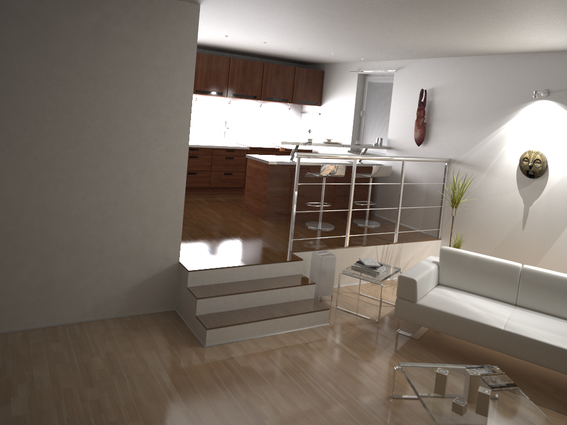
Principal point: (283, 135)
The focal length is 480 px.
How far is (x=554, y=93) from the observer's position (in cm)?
509

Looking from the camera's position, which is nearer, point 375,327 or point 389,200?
point 375,327

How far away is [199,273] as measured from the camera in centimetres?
432

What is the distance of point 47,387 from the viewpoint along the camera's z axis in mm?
3160

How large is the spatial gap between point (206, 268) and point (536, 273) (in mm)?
2925

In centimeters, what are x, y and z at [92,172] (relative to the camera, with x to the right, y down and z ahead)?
(-158, 31, 402)

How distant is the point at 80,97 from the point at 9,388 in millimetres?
2091

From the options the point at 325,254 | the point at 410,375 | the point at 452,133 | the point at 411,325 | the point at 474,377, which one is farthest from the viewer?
the point at 452,133

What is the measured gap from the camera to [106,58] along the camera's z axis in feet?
13.1

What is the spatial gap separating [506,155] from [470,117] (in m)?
0.68

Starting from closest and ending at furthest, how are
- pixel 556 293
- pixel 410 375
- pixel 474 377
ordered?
pixel 474 377 < pixel 410 375 < pixel 556 293

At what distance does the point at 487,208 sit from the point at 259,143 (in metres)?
4.10

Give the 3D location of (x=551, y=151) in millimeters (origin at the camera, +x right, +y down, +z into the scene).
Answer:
(2814, 178, 5087)

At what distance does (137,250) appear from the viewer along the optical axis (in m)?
4.27

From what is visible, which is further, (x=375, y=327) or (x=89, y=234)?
(x=375, y=327)

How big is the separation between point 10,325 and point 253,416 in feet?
6.95

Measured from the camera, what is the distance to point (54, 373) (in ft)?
10.9

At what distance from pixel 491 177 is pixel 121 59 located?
4.28 m

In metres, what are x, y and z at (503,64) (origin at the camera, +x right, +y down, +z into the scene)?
(2.55, -0.82, 5.62)

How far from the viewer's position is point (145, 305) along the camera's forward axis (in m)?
4.35

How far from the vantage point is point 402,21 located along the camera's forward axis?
168 inches

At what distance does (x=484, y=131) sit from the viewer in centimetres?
579

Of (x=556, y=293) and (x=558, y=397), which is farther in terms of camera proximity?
(x=556, y=293)
